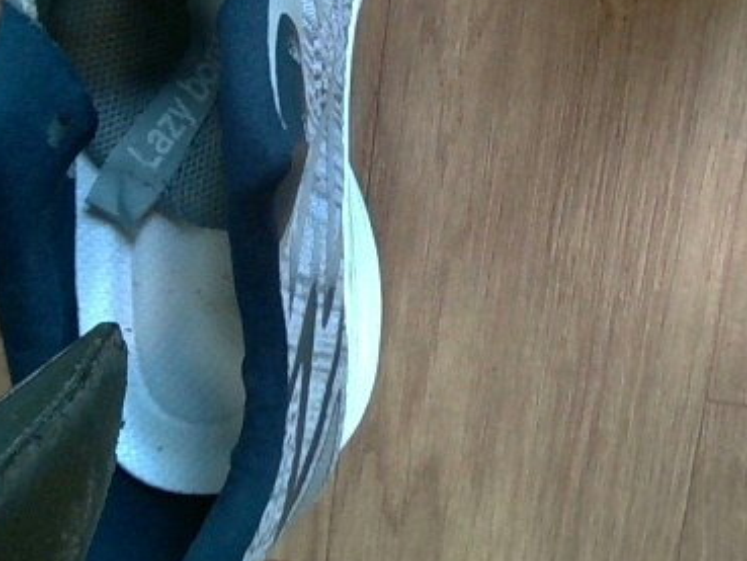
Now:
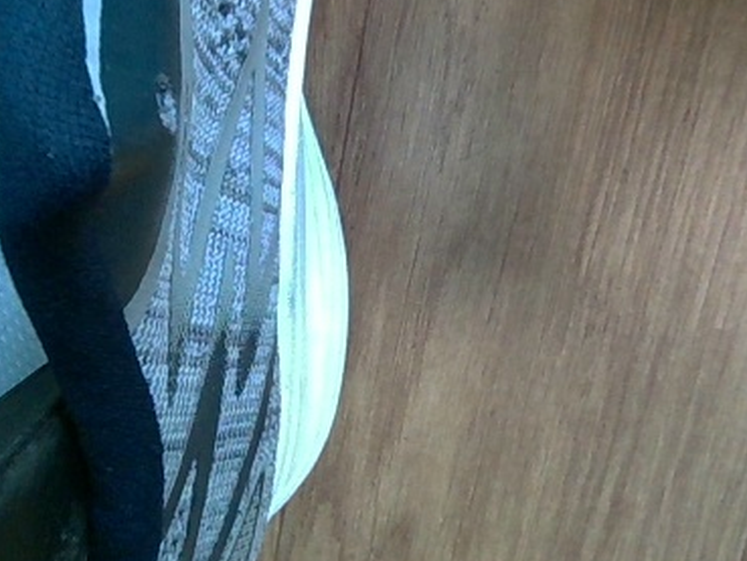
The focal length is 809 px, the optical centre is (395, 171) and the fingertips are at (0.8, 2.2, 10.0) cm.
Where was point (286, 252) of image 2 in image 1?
[346, 237]
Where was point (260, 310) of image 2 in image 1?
[334, 272]
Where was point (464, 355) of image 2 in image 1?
[469, 325]
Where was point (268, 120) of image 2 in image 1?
[335, 146]
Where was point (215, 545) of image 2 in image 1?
[315, 433]
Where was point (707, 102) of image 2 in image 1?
[631, 122]
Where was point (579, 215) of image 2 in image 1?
[547, 212]
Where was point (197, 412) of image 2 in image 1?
[302, 330]
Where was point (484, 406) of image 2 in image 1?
[487, 364]
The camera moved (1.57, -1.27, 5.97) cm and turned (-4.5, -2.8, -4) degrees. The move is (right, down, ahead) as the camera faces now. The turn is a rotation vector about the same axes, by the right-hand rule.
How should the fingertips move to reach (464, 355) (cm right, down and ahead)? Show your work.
In image 1: (469, 325)
Lens distortion: small
With the camera's turn undone = (469, 325) rotated by (4.5, 2.8, 4) degrees = (499, 267)
Disparity in y = 267 - 355 = -88 px
Pixels from centre = 267 - 171 = 96 px
Depth = (focal length · move down - pixels from centre · move ahead) / disparity = (809 · (-1.27) - 96 · 5.97) / (-88) = (-1027.43 - 573.12) / (-88) = -1600.55 / (-88) = 18.2 cm
Right of the camera = (x - centre x) · depth / focal length = (464 - 395) · 18.2 / 809 = 1.6 cm
Down from the camera = (y - centre y) · depth / focal length = (355 - 171) · 18.2 / 809 = 4.1 cm
Offset = (right, down, depth) - fingertips = (1.6, 4.1, 18.2) - (0.8, 2.2, 10.0) = (0.8, 1.9, 8.2) cm
Would closing now pinch that exact spot? no
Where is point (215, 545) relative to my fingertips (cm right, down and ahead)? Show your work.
In image 1: (315, 433)
Lens distortion: small
With the camera's turn undone = (315, 433) rotated by (4.5, 2.8, 4) degrees = (341, 359)
Disparity in y = 359 - 545 = -186 px
Pixels from centre = 359 - 171 = 188 px
Depth = (focal length · move down - pixels from centre · move ahead) / disparity = (809 · (-1.27) - 188 · 5.97) / (-186) = (-1027.43 - 1122.36) / (-186) = -2149.79 / (-186) = 11.6 cm
Right of the camera = (x - centre x) · depth / focal length = (215 - 395) · 11.6 / 809 = -2.6 cm
Down from the camera = (y - centre y) · depth / focal length = (545 - 171) · 11.6 / 809 = 5.4 cm
Offset = (right, down, depth) - fingertips = (-2.6, 5.4, 11.6) - (0.8, 2.2, 10.0) = (-3.4, 3.2, 1.6) cm
Would closing now pinch that exact spot? no
